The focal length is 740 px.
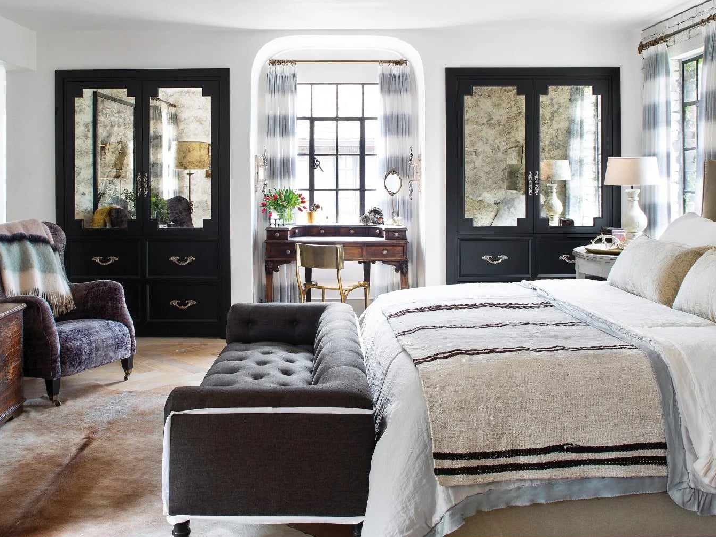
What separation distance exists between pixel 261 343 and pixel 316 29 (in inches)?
126

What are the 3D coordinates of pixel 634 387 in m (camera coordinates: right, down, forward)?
(0.83, 0.36, 2.27)

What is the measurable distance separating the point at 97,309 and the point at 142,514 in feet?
7.39

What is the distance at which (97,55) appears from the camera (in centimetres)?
592

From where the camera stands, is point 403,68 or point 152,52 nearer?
point 152,52

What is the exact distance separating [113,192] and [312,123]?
242cm

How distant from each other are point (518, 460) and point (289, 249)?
432 cm

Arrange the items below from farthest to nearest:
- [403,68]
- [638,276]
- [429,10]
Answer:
[403,68] → [429,10] → [638,276]

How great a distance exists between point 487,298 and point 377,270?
12.9 feet

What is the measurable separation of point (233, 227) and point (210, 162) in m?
0.56

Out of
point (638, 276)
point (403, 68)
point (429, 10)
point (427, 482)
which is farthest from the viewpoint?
point (403, 68)

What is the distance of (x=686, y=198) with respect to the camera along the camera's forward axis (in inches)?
213

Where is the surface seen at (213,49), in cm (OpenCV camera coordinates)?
(-117, -177, 594)

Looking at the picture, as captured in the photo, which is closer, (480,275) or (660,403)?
(660,403)

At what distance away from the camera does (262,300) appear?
671 cm

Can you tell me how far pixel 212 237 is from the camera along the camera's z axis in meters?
6.03

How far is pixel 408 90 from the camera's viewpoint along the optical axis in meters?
7.21

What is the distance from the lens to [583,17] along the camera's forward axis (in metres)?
5.49

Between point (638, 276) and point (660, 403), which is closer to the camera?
point (660, 403)

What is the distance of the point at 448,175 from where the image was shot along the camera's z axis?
600cm

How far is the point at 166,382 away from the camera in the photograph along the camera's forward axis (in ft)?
15.3

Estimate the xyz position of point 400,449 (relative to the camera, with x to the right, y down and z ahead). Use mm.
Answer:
(123, 532, 2206)

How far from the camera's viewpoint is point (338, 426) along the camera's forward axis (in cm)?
228
